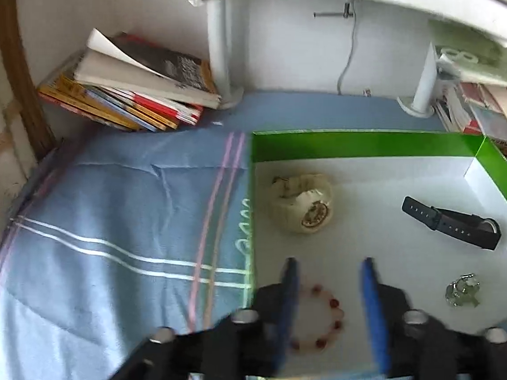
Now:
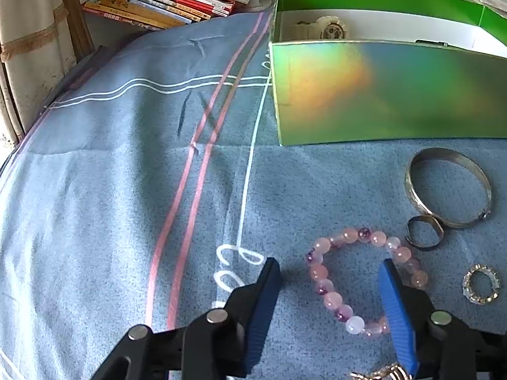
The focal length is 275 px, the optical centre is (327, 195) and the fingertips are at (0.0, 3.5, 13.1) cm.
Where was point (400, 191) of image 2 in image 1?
out of view
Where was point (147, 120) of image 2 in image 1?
[129, 322]
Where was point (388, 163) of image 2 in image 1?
out of view
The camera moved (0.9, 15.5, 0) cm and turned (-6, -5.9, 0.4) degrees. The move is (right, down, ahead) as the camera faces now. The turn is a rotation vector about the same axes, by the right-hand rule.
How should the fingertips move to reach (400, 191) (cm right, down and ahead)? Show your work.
Same point in image 1: out of view, so can't triangulate
Depth by eye ~ 16.0 cm
Right of the camera = (x - centre x) * depth / focal length = (400 - 327) * 16.0 / 275 = 4.2 cm
Down from the camera = (y - centre y) * depth / focal length = (191 - 195) * 16.0 / 275 = -0.2 cm
Offset = (right, down, depth) - fingertips = (4.2, -0.2, 16.0) - (0.0, 3.5, 13.1) = (4.2, -3.7, 2.9) cm
Would the fingertips close on that exact spot? no
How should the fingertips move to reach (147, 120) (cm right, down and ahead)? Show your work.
Same point in image 1: (129, 322)
Lens distortion: too large to triangulate
Depth by eye ~ 19.7 cm
Right of the camera ~ -15.8 cm
Down from the camera ~ -6.6 cm
Offset = (right, down, depth) - fingertips = (-15.8, -6.6, 19.7) - (0.0, 3.5, 13.1) = (-15.8, -10.1, 6.6) cm
Would the fingertips close on that exact spot? no
